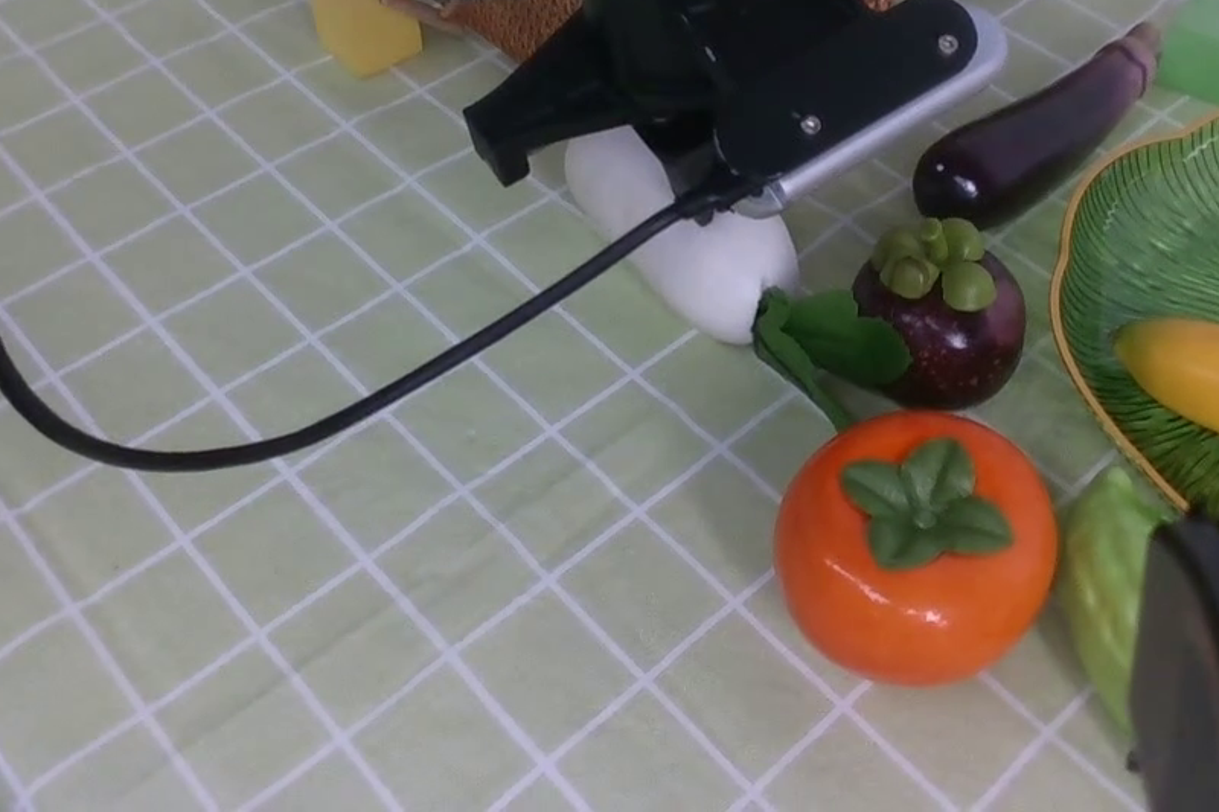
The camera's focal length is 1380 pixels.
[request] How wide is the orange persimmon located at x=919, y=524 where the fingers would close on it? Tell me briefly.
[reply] Measured across, the orange persimmon located at x=919, y=524 comes to 8.4 cm.
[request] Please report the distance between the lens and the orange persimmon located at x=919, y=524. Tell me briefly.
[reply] The orange persimmon located at x=919, y=524 appears at a camera distance of 40.2 cm.
